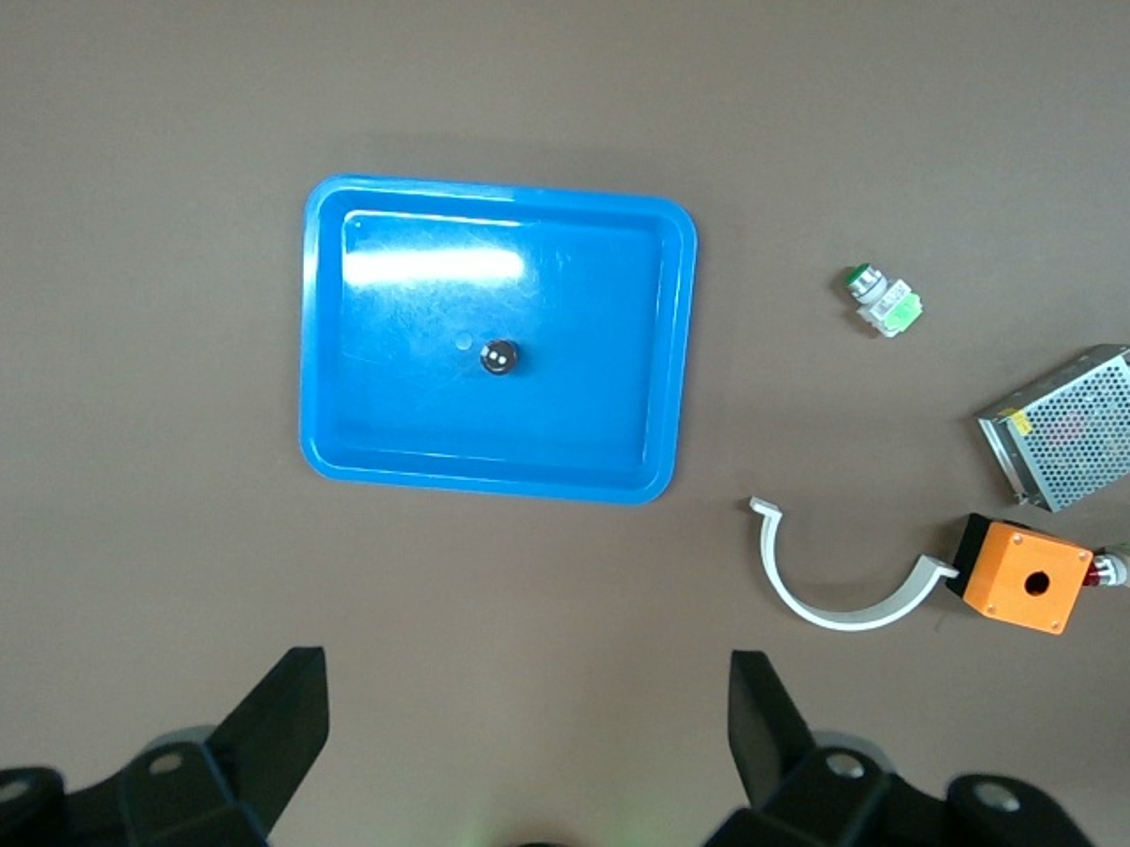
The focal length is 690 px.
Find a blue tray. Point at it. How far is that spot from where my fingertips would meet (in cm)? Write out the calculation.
Where the fingertips would meet: pixel (527, 689), depth ≈ 16.4 cm
Blue tray: pixel (426, 272), depth ≈ 60.7 cm
Ahead = object depth − fingertip depth = 60.7 − 16.4 = 44.3 cm
Right of the fingertips ≈ -11.8 cm
Down from the fingertips ≈ -20.3 cm
Straight-line distance = √(ahead² + right² + down²) = √(44.3² + (-11.8)² + (-20.3)²) = 50.1 cm
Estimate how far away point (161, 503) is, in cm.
64.8
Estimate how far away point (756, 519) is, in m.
0.638
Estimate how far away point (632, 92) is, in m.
0.581
